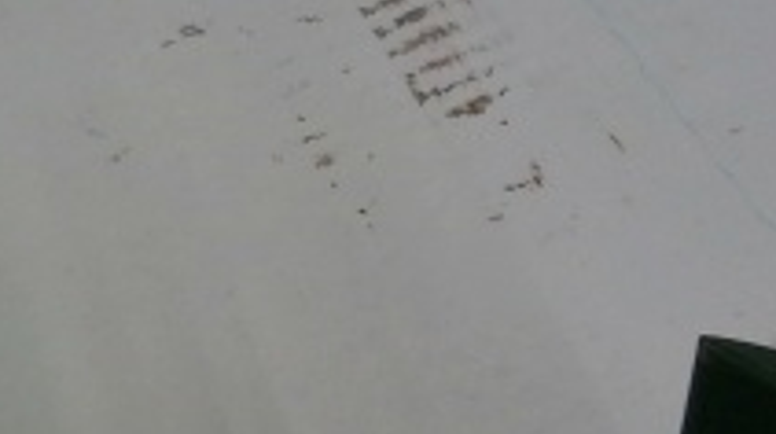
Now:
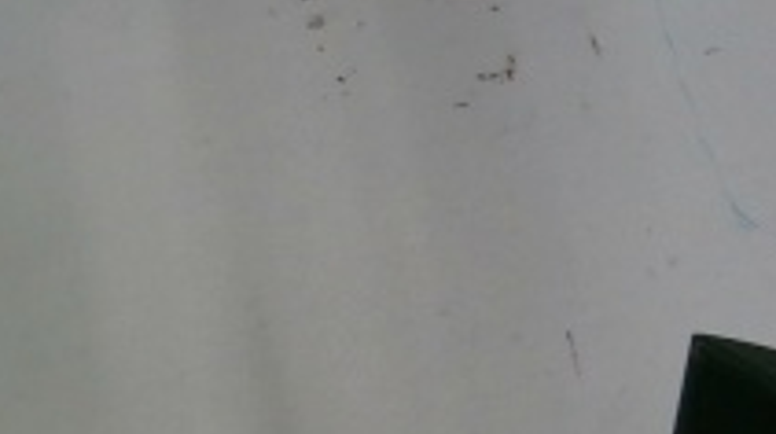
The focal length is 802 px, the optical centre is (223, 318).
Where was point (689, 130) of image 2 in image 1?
[742, 206]
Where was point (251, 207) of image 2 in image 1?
[294, 356]
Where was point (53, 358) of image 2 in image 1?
out of view
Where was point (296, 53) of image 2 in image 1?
[309, 193]
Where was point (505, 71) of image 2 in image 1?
[533, 179]
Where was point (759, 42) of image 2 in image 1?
out of view
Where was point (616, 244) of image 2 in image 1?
[708, 333]
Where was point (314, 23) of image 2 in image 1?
[322, 163]
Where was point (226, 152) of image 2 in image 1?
[253, 302]
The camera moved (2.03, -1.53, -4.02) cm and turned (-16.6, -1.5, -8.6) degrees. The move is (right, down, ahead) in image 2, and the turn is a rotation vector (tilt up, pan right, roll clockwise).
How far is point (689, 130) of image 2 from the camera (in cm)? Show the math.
Same point in image 1: (742, 206)
Lens distortion: small
Corrected for the turn = (742, 206) rotated by (16.6, 1.5, 8.6) degrees = (842, 40)
Shift in x = 842 - 689 = 153 px
Pixels from centre = 842 - 223 = 619 px
Depth = (focal length * move right - pixels from centre * move ahead) / shift = (802 * 2.03 - 619 * (-4.02)) / 153 = (1628.06 - (-2488.38)) / 153 = 4116.44 / 153 = 26.9 cm
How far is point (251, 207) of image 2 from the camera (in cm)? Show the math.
Same point in image 1: (294, 356)
Lens distortion: small
Corrected for the turn = (294, 356) rotated by (16.6, 1.5, 8.6) degrees = (329, 133)
Shift in x = 329 - 251 = 78 px
Pixels from centre = 329 - 223 = 106 px
Depth = (focal length * move right - pixels from centre * move ahead) / shift = (802 * 2.03 - 106 * (-4.02)) / 78 = (1628.06 - (-426.12)) / 78 = 2054.18 / 78 = 26.3 cm
